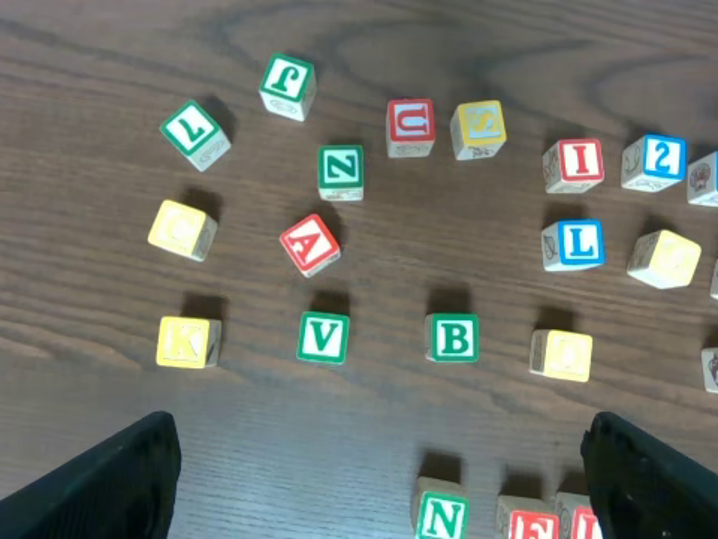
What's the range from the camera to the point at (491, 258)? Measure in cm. 34.4 cm.
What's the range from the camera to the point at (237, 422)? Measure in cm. 32.8 cm.
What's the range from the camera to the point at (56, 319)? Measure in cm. 33.6 cm.
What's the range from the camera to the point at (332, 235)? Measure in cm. 34.5 cm.
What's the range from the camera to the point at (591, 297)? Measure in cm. 34.1 cm.
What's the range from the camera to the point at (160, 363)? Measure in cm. 30.4 cm.
